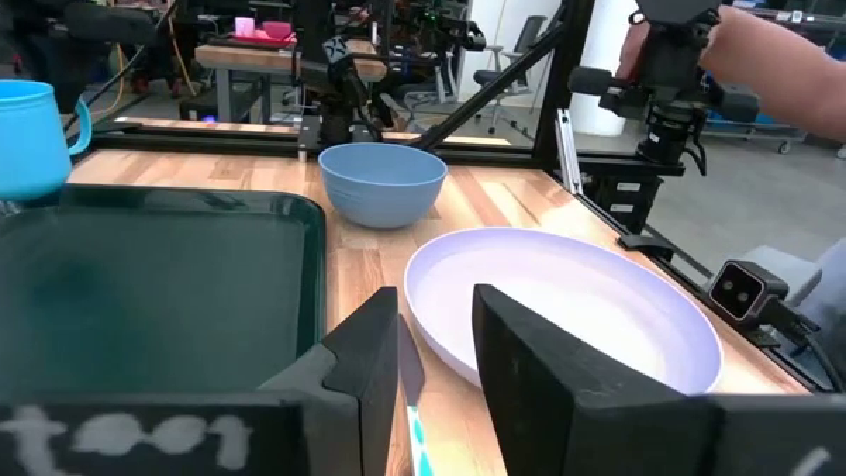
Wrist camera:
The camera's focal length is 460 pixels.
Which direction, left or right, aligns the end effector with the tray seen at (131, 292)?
Left.
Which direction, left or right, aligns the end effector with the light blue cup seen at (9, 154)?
Left.
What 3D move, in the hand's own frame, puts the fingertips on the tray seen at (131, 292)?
0.235 metres left / 0.126 metres down / 0.241 metres forward.
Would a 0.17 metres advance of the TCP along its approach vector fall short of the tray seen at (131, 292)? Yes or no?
Yes.
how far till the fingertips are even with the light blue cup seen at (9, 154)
About 0.275 metres.
